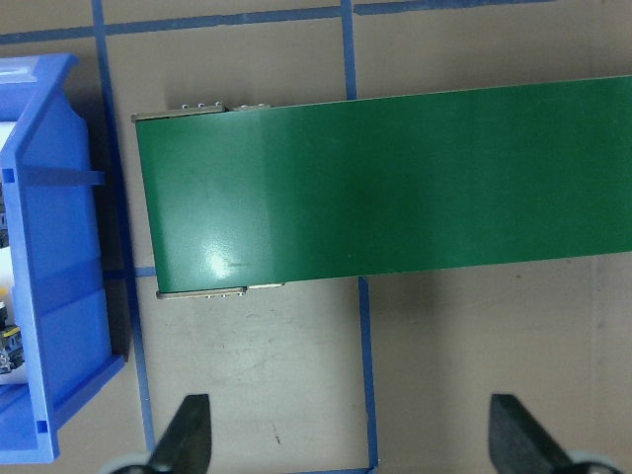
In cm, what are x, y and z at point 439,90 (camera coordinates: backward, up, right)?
(-44.9, 14.6, 11.9)

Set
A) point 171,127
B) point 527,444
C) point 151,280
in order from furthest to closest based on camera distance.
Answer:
point 151,280 > point 171,127 > point 527,444

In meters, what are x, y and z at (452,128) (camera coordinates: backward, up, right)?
(-0.387, 0.093, 0.113)

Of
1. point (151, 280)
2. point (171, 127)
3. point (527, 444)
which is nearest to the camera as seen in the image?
point (527, 444)

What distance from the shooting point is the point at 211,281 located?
40.2cm

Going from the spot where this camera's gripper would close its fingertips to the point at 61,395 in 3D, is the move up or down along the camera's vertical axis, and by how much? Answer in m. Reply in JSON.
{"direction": "down", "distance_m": 0.072}

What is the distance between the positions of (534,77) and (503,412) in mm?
408

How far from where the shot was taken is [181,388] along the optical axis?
1.598ft

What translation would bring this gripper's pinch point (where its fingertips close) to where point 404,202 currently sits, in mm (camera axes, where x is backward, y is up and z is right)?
(-235, 89, 62)

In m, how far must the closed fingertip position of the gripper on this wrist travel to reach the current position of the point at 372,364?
0.34

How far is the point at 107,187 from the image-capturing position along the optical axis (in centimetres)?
46.0

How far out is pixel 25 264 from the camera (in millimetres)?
331

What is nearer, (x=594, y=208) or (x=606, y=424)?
(x=594, y=208)

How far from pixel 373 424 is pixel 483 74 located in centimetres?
37.6

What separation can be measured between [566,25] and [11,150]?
0.49 metres

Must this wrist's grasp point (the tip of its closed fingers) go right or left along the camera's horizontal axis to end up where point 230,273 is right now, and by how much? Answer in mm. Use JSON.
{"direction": "left", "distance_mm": 90}

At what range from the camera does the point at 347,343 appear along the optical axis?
481 mm

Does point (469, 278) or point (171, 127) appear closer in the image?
point (171, 127)

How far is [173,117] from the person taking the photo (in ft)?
1.26

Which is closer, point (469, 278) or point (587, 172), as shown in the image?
point (587, 172)

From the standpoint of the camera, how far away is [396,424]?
0.49 meters

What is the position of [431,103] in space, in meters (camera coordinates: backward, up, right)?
(-0.384, 0.114, 0.094)

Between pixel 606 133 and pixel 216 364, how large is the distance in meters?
0.43

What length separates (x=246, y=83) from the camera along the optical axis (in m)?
0.45

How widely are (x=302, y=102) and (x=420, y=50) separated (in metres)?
0.12

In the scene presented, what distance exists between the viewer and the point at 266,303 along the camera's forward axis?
0.48m

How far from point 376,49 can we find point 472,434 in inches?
16.26
